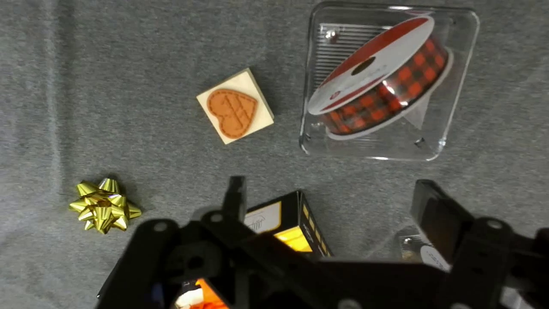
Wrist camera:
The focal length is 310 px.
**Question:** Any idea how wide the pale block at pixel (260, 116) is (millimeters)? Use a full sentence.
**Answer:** The width across the pale block at pixel (260, 116) works out to 53 mm.

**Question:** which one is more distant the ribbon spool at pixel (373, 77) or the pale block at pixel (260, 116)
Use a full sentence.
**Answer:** Between the ribbon spool at pixel (373, 77) and the pale block at pixel (260, 116), the object deeper in the scene is the pale block.

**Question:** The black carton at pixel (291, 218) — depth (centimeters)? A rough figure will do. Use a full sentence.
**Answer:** The black carton at pixel (291, 218) appears at a camera distance of 29 cm.

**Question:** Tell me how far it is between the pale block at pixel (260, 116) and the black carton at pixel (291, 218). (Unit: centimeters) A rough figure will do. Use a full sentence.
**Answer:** The distance from the pale block at pixel (260, 116) to the black carton at pixel (291, 218) is 10 cm.

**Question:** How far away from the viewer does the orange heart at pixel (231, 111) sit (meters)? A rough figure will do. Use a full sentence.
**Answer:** From where the picture was taken, the orange heart at pixel (231, 111) is about 0.27 m away.

